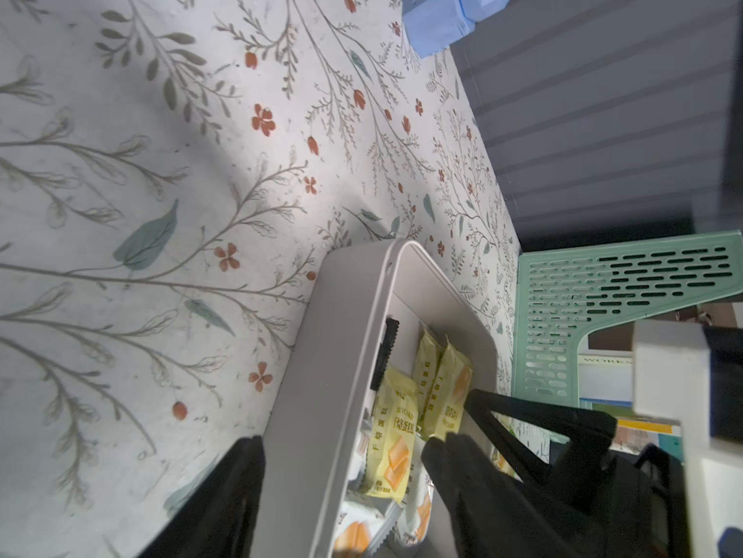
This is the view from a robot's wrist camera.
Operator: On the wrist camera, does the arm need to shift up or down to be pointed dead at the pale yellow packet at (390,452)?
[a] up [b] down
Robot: [b]
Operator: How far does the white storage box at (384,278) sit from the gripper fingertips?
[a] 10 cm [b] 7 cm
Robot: [a]
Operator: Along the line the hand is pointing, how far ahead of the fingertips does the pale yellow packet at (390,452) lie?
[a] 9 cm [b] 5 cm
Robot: [a]
